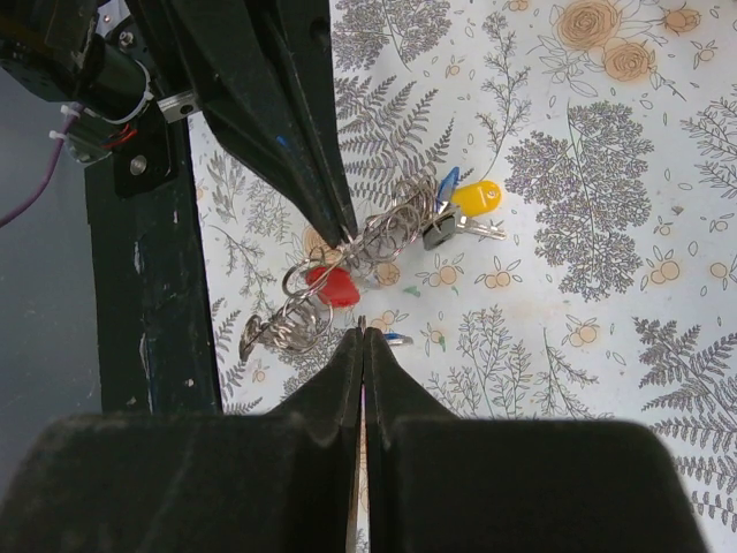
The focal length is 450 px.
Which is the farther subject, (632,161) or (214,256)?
(214,256)

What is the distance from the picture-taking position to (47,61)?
341 mm

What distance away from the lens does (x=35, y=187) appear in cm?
48.7

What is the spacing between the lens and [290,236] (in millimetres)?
360

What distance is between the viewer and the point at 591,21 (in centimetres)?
30.8

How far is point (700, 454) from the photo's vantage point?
0.804 ft

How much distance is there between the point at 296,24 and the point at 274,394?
260 mm

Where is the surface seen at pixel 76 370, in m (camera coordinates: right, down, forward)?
(-0.271, 0.082, 0.416)

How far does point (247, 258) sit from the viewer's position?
0.371 meters

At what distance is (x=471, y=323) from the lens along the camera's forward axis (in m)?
0.300

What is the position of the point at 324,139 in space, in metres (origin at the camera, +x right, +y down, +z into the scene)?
(-0.017, -0.053, 0.170)

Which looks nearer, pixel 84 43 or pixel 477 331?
pixel 477 331

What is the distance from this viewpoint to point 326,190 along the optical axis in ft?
0.591

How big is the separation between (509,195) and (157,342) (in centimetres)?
31.1

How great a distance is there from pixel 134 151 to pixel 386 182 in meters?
0.263

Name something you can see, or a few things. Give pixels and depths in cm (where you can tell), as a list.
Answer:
- blue cap (447, 184)
- red key (334, 286)
- yellow cap (477, 198): 30.4 cm
- keyring (386, 236)

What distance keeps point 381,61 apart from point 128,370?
33.8cm

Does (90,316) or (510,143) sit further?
(90,316)
